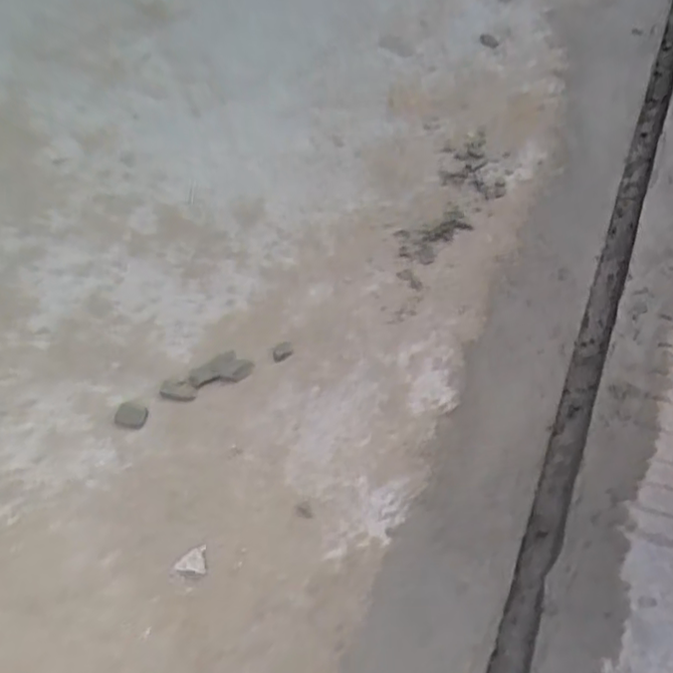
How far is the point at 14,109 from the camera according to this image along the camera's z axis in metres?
0.64

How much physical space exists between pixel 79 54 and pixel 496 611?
2.110 feet

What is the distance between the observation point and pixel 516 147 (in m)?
0.66

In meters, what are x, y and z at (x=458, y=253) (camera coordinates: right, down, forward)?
(0.106, -0.072, 0.581)

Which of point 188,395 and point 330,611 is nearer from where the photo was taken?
point 330,611

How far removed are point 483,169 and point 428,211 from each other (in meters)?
0.07

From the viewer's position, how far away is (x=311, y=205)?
0.61 m

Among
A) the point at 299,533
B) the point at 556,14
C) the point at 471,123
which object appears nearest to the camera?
the point at 299,533

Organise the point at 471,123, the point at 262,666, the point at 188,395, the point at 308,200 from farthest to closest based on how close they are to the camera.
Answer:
the point at 471,123, the point at 308,200, the point at 188,395, the point at 262,666

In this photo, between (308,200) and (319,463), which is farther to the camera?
(308,200)

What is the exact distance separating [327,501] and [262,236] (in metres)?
0.24

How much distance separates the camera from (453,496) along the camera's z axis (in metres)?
0.47

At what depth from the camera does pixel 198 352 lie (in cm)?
52.8

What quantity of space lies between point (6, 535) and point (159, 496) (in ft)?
0.34

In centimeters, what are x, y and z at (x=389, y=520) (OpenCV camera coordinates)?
(3.7, 12.8, 46.5)

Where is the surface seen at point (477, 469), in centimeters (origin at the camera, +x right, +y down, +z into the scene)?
(10.1, 9.6, 48.2)

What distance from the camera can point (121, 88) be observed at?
2.196ft

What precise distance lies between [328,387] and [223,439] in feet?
0.29

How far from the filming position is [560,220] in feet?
1.98

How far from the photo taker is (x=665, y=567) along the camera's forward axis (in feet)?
1.46

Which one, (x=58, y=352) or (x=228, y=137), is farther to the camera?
(x=228, y=137)

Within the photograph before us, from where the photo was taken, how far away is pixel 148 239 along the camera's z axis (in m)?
0.59

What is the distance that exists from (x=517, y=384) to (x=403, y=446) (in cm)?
10.5
